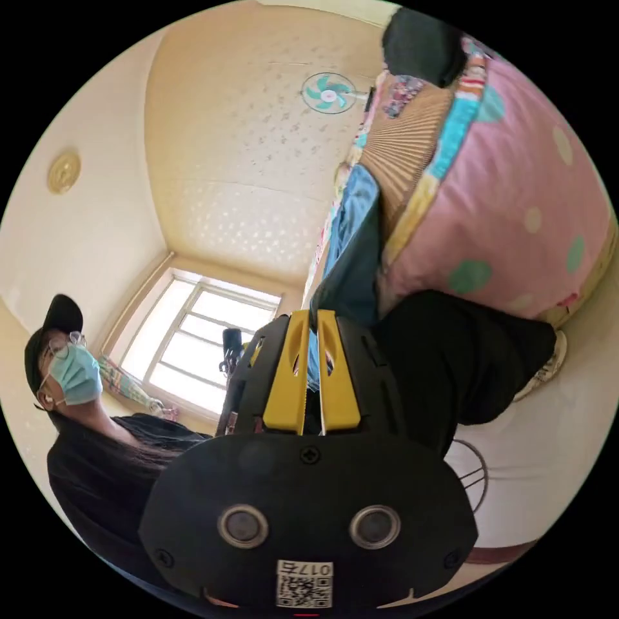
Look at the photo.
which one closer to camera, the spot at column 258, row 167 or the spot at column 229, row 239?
The spot at column 258, row 167
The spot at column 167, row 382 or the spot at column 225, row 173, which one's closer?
The spot at column 225, row 173
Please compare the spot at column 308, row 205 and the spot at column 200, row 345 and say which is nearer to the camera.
The spot at column 308, row 205
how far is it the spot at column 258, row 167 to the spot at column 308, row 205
Around 0.66m
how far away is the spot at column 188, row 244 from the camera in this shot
Around 2.44m
